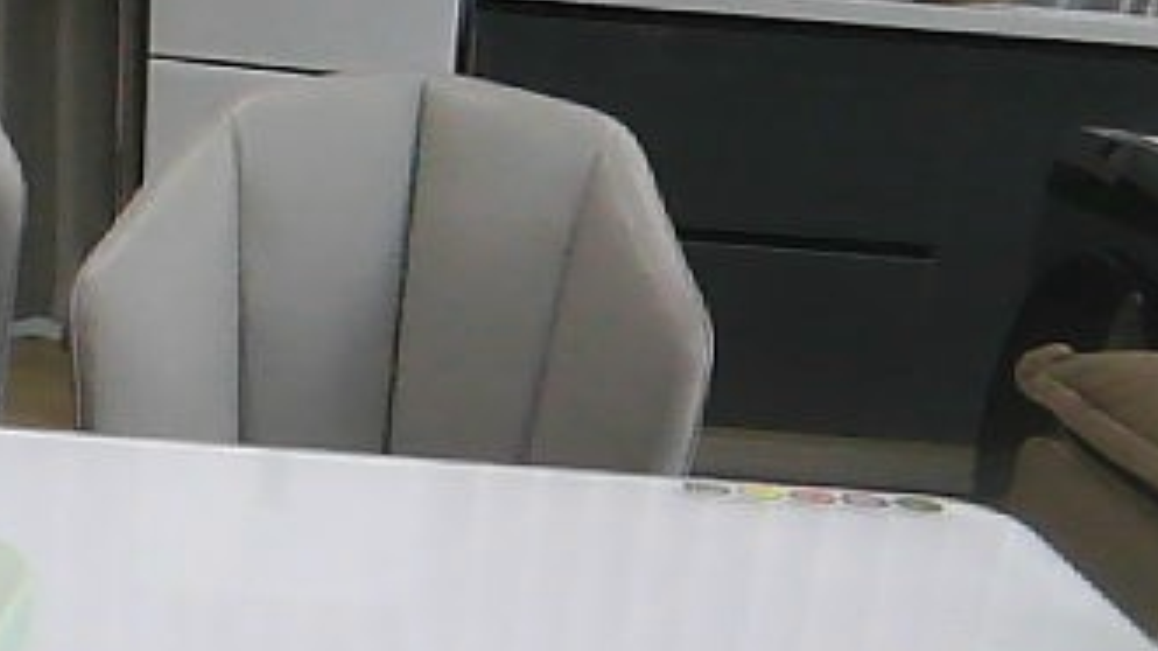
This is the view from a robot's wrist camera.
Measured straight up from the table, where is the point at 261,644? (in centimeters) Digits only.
0.0

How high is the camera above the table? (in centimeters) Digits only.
26.8

